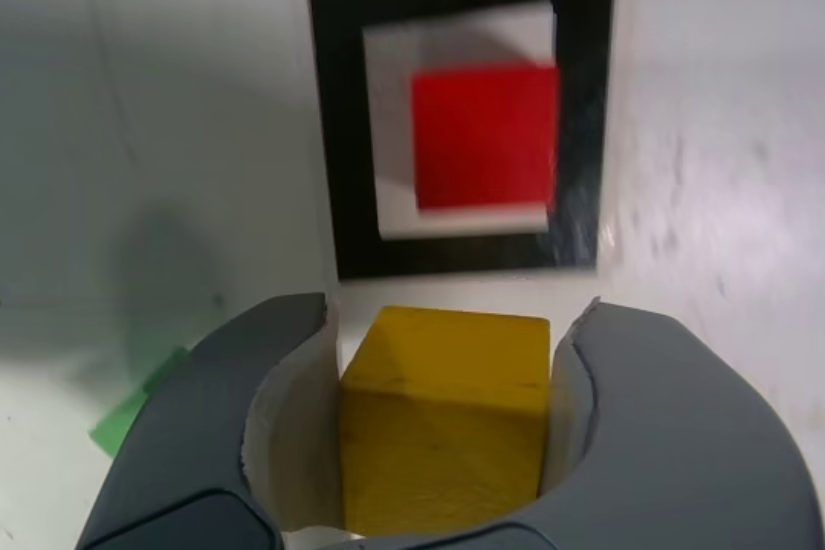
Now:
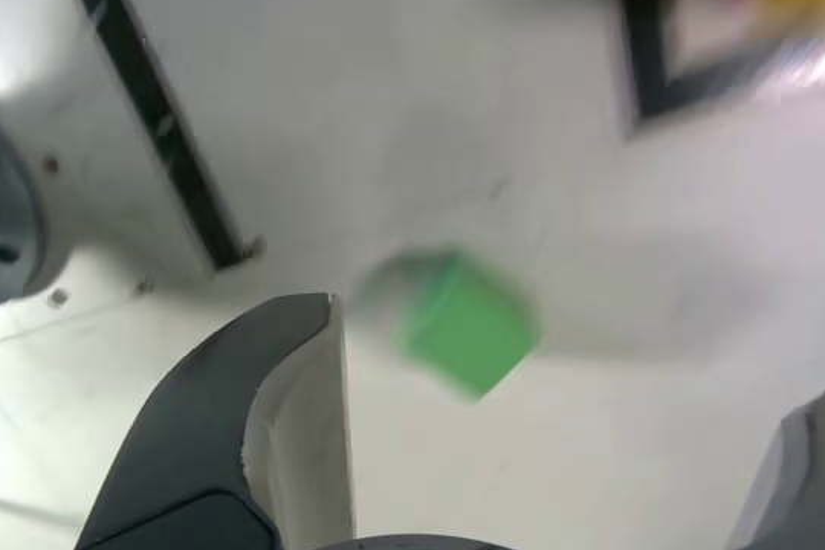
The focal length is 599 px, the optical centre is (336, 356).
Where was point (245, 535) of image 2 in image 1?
on the gripper
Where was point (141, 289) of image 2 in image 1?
out of view
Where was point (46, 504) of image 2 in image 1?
out of view
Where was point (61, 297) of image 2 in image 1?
out of view
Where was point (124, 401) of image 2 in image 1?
out of view
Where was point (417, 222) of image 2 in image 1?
[143, 312]
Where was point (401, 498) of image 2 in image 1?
out of view
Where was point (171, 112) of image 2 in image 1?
out of view
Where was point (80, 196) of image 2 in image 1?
out of view
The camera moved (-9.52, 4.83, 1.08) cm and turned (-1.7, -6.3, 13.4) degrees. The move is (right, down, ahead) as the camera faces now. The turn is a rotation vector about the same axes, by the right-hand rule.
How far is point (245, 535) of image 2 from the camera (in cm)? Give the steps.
Same point in image 1: it moves with the camera, so can't triangulate
Depth: about 6.8 cm
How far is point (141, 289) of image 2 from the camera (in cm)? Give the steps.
Same point in image 1: out of view, so can't triangulate
Depth: about 30.3 cm
